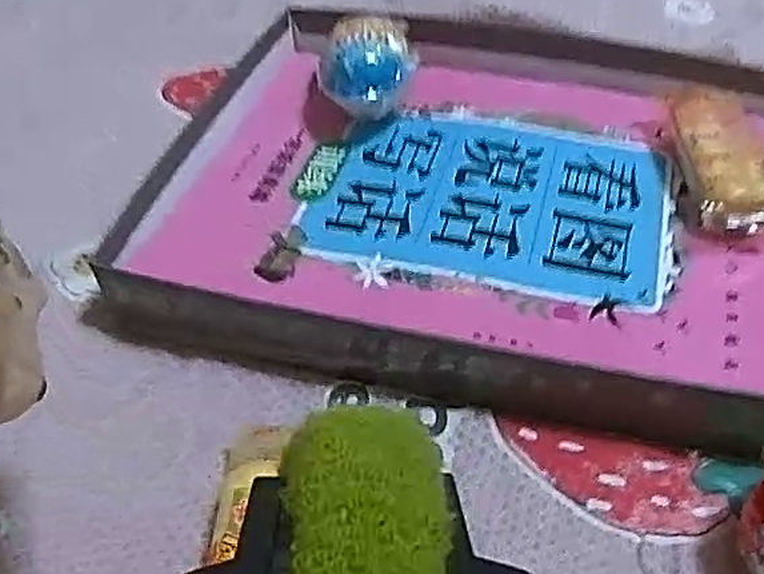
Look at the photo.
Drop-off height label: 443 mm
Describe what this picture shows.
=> A shallow dark-sided tray with a pink and blue base printed with Chinese characters holds a shiny blue ball and a golden-orange wrapped item, on a pale surface with strawberry prints, with a fuzzy green gripper part in front.
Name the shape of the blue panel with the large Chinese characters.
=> Rectangular
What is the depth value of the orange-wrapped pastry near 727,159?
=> Around 13.8 inches
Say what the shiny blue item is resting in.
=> The shallow dark-sided tray
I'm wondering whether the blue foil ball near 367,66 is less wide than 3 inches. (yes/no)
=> Yes
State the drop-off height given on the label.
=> The drop-off height is 443 mm.
